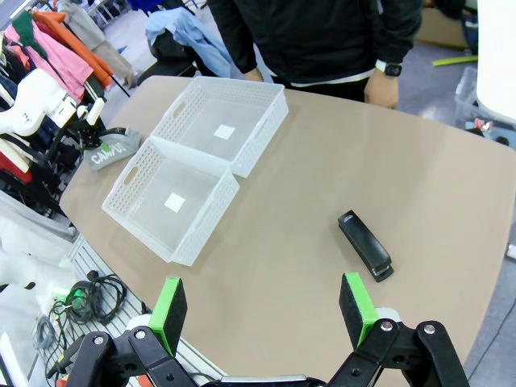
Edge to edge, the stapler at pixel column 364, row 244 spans 3.4 centimetres.
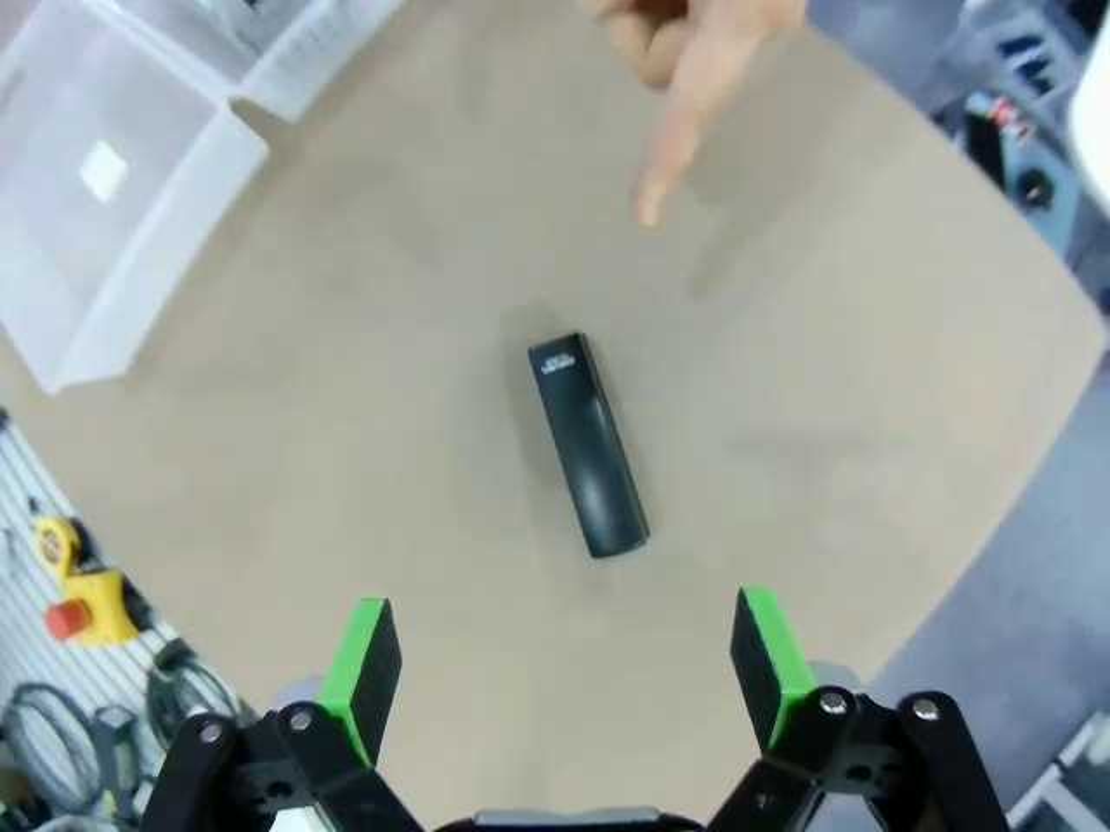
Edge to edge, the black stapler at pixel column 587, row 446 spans 3.1 centimetres.
